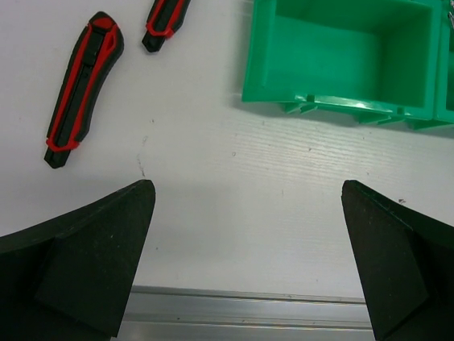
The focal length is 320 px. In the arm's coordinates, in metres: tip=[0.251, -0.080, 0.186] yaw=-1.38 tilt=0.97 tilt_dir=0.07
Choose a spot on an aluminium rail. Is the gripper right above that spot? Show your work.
Aluminium rail: at (242, 309)
Where the gripper would land: (224, 181)
Gap right in the image ≈ 0.019 m
Gap up in the image ≈ -0.137 m
Image right, in the arm's axes = (cos(yaw), sin(yaw)) = (cos(-1.38), sin(-1.38)) = (0.190, -0.982)
Image up, in the arm's axes = (-sin(yaw), cos(yaw)) = (0.982, 0.190)
Move = gap right · image right + gap up · image up = 0.019 · (0.190, -0.982) + (-0.137) · (0.982, 0.190) = (-0.131, -0.045) m
Target = tip + move = (0.251, -0.080) + (-0.131, -0.045) = (0.120, -0.125) m
Distance to move = √((-0.131)² + (-0.045)²) = 0.139 m
Lined up (within 0.02 m)? 0.139 ≥ 0.02, so no
